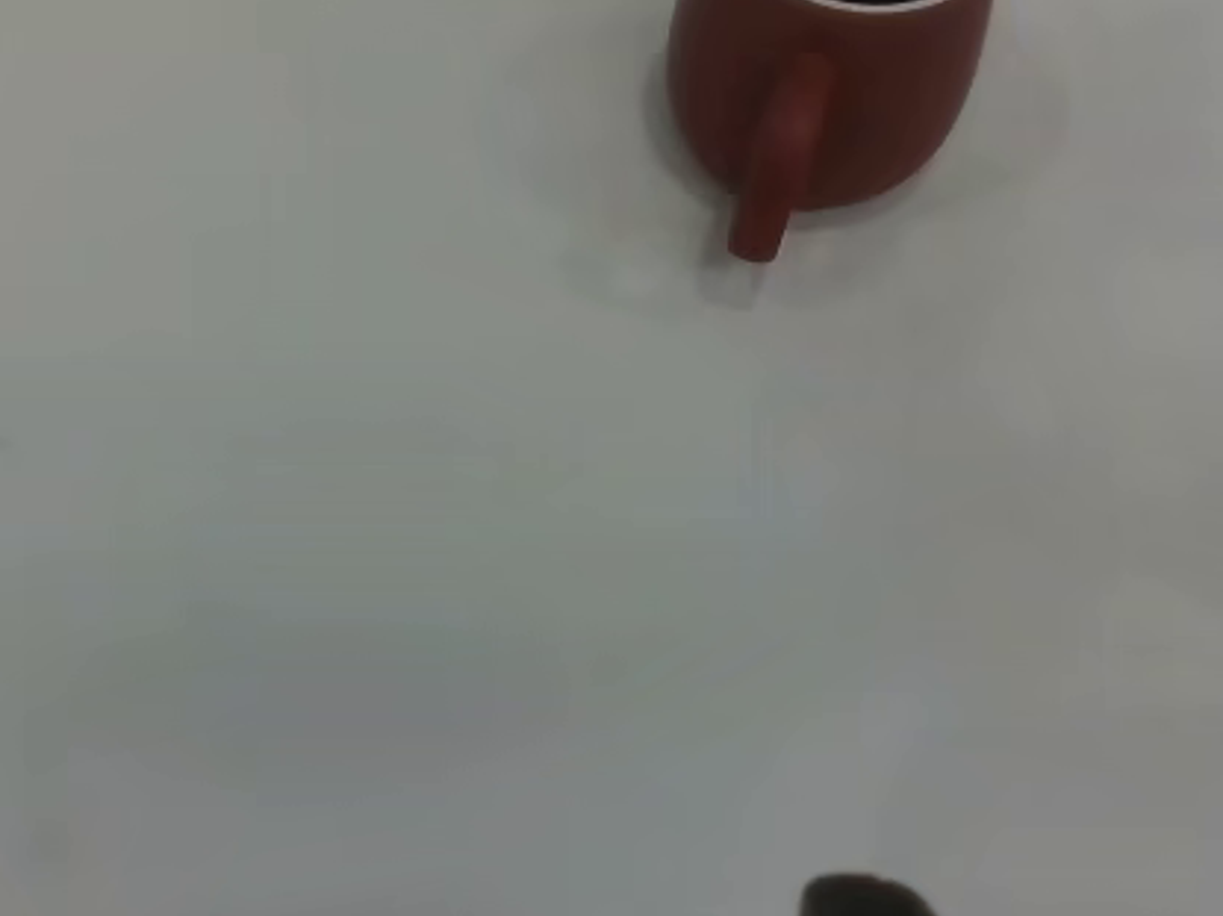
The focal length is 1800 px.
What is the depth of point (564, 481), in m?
0.538
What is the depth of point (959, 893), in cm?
48.7
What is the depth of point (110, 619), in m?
0.519
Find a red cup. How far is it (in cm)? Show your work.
Location: (808, 98)
Edge pixels: (667, 63), (976, 63)
Size in pixels = 976 - 667 = 309 px
True size ≈ 9.3 cm
Distance from the camera = focal length * true size / size in pixels = 1800 * 9.3 / 309 = 54.2 cm
